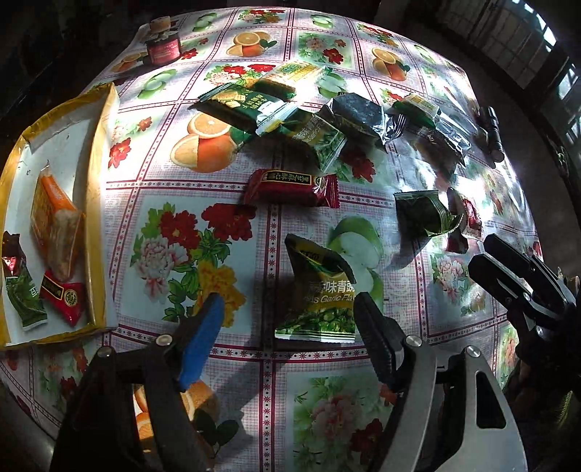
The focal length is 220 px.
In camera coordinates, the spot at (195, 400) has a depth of 0.110 meters.
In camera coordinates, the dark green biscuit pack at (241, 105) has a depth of 0.196 meters.
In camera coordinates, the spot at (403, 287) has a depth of 0.158 meters.
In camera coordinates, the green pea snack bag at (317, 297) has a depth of 0.119 meters.
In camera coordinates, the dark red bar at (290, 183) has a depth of 0.158 meters.
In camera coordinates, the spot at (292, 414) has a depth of 0.115 meters.
